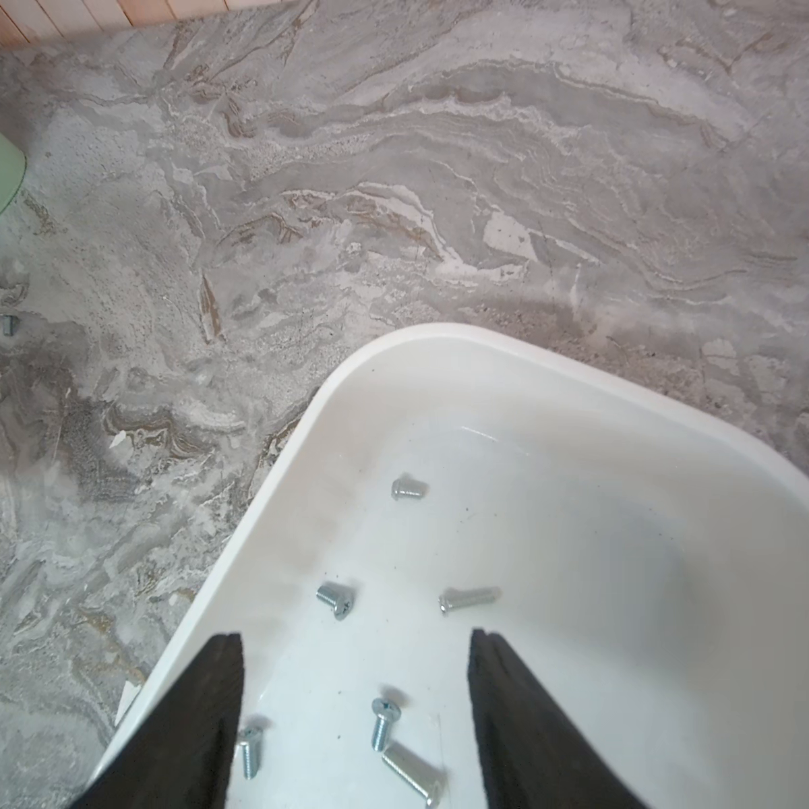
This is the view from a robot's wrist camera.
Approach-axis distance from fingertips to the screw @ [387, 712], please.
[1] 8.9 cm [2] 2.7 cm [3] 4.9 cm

3

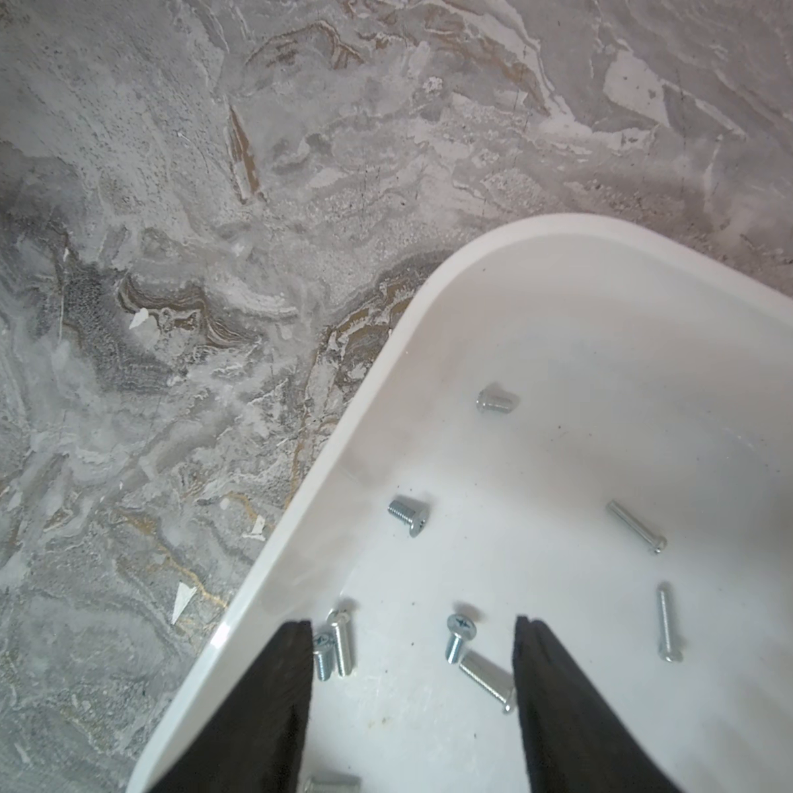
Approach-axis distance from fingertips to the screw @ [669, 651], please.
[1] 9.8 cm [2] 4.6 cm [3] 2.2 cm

2

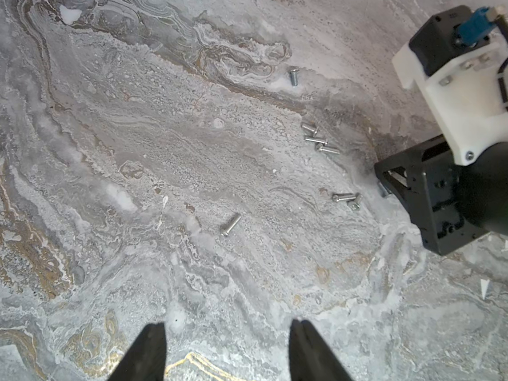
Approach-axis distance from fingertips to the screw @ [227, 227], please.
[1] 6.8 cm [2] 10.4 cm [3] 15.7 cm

3

